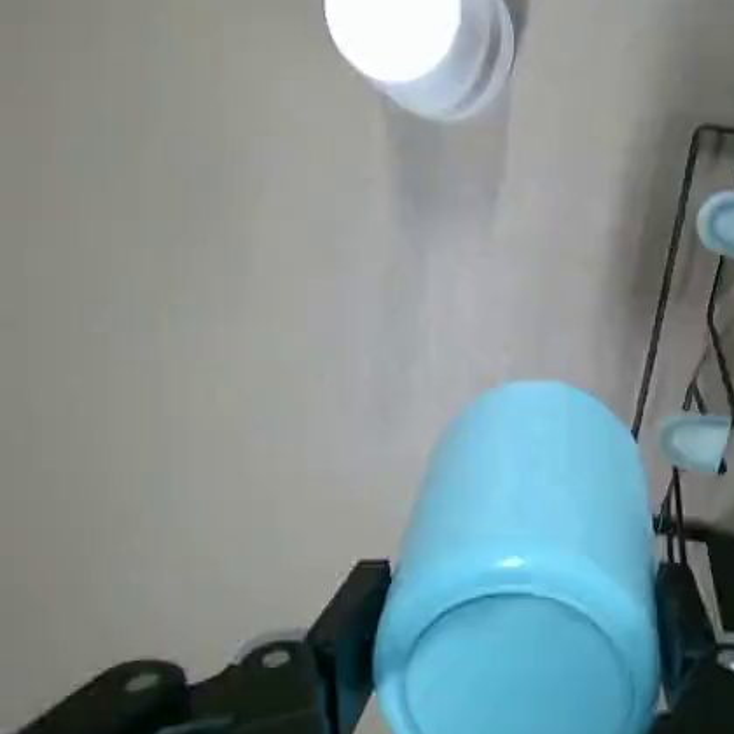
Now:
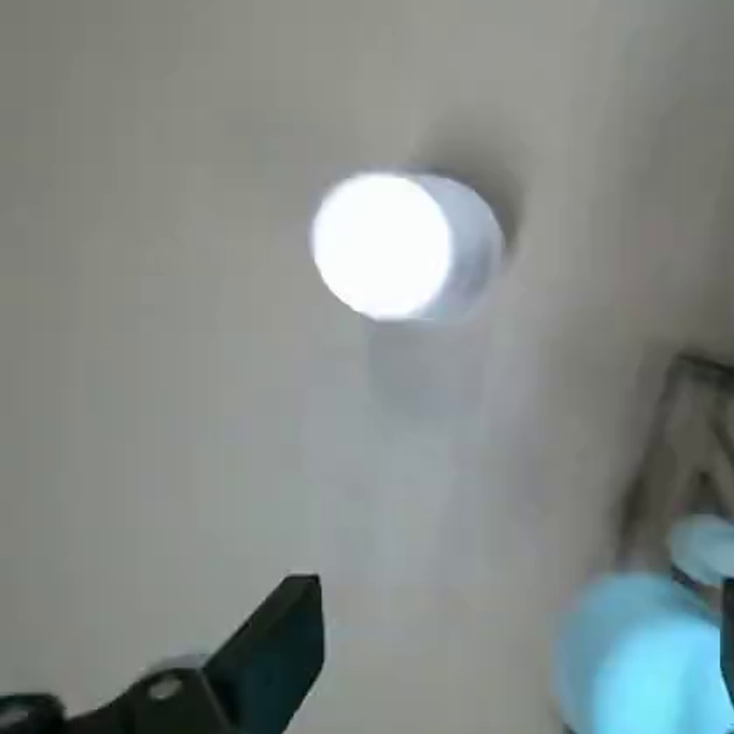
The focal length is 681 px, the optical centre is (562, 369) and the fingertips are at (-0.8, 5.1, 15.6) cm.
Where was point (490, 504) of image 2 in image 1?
[517, 293]
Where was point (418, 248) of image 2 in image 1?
[428, 0]
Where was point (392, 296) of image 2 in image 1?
[405, 59]
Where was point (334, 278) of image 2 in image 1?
[348, 42]
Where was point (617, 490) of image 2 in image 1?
[640, 268]
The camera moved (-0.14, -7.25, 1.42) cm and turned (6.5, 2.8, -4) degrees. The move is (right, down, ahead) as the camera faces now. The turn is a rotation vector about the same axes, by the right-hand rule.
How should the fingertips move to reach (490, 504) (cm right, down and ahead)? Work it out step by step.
Same point in image 1: (517, 293)
Lens distortion: small
With the camera's turn undone = (517, 293) rotated by (-6.5, -2.8, 4) degrees = (487, 366)
Disparity in y = 366 - 504 = -138 px
Pixels from centre = 366 - 369 = -3 px
Depth = (focal length * move down - pixels from centre * move ahead) / disparity = (681 * (-7.25) - (-3) * 1.42) / (-138) = (-4937.25 - (-4.26)) / (-138) = -4932.99 / (-138) = 35.7 cm
Right of the camera = (x - centre x) * depth / focal length = (490 - 562) * 35.7 / 681 = -3.8 cm
Down from the camera = (y - centre y) * depth / focal length = (504 - 369) * 35.7 / 681 = 7.1 cm
Offset = (right, down, depth) - fingertips = (-3.8, 7.1, 35.7) - (-0.8, 5.1, 15.6) = (-3.0, 2.0, 20.1) cm
Between the fingers? no
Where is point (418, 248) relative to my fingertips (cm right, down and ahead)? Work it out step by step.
Same point in image 1: (428, 0)
Lens distortion: small
With the camera's turn undone = (428, 0) rotated by (-6.5, -2.8, 4) degrees = (424, 83)
Disparity in y = 83 - 248 = -165 px
Pixels from centre = 83 - 369 = -286 px
Depth = (focal length * move down - pixels from centre * move ahead) / disparity = (681 * (-7.25) - (-286) * 1.42) / (-165) = (-4937.25 - (-406.12)) / (-165) = -4531.13 / (-165) = 27.5 cm
Right of the camera = (x - centre x) * depth / focal length = (418 - 562) * 27.5 / 681 = -5.8 cm
Down from the camera = (y - centre y) * depth / focal length = (248 - 369) * 27.5 / 681 = -4.9 cm
Offset = (right, down, depth) - fingertips = (-5.8, -4.9, 27.5) - (-0.8, 5.1, 15.6) = (-5.0, -10.0, 11.9) cm
Between the fingers? no
